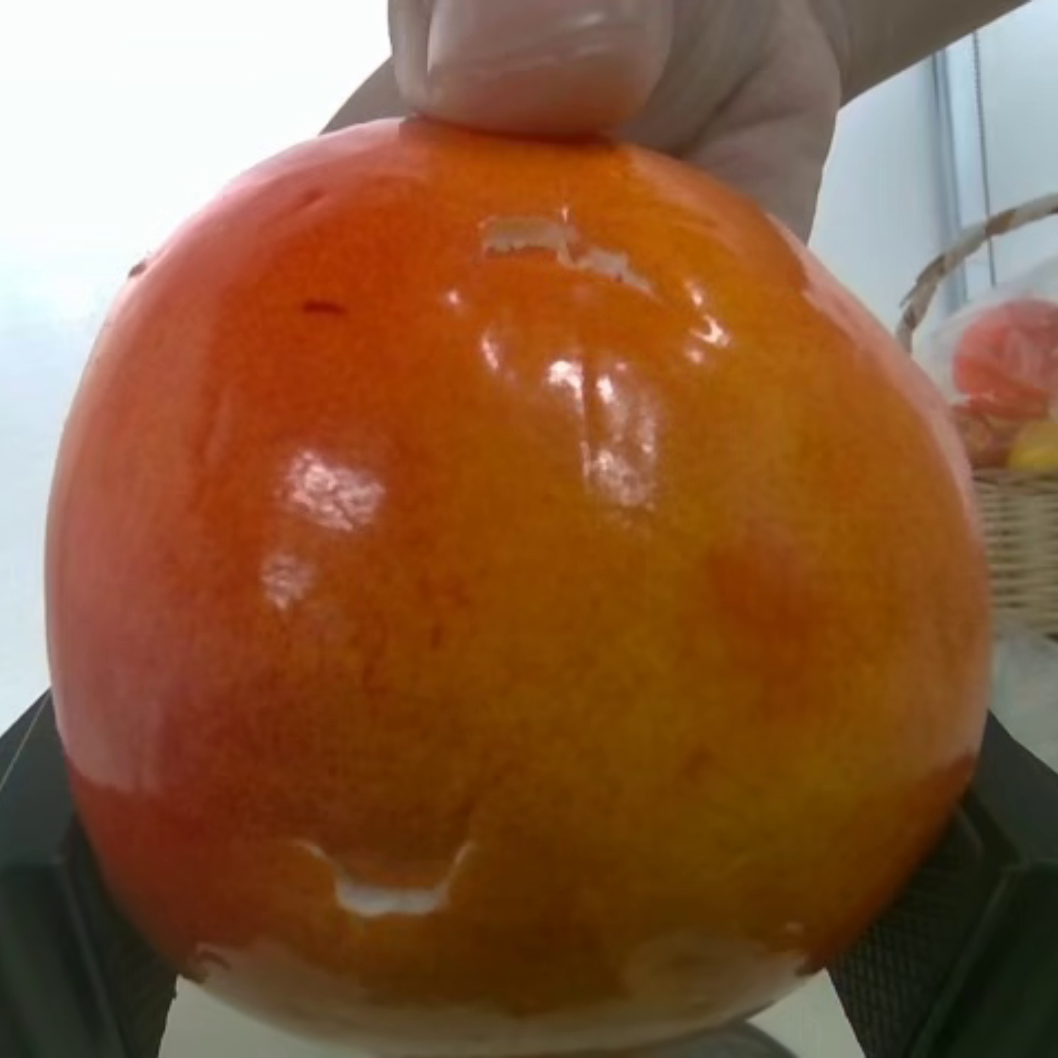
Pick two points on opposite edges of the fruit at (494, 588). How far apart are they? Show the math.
Real size ≈ 6.7 cm
Edge pixels: (47, 588), (984, 588)
Size in the image = 984 - 47 = 937 px
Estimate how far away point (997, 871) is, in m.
0.061
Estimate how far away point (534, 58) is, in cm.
6.2
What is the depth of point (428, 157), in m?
0.061
